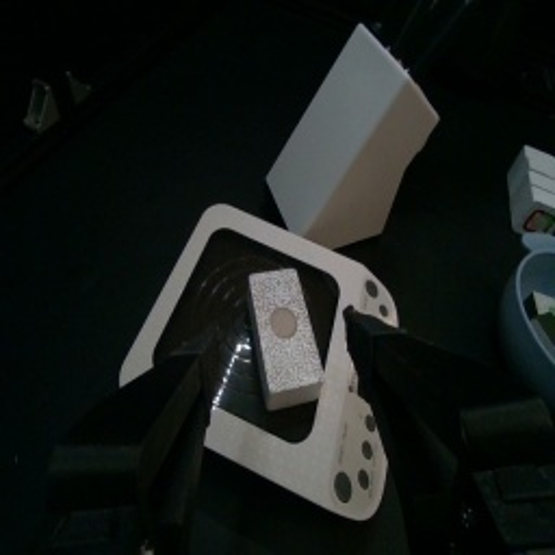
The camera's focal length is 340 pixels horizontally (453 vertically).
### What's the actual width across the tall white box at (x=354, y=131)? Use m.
I'd put it at 0.094 m.

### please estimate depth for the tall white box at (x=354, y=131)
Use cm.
Maybe 26.4 cm.

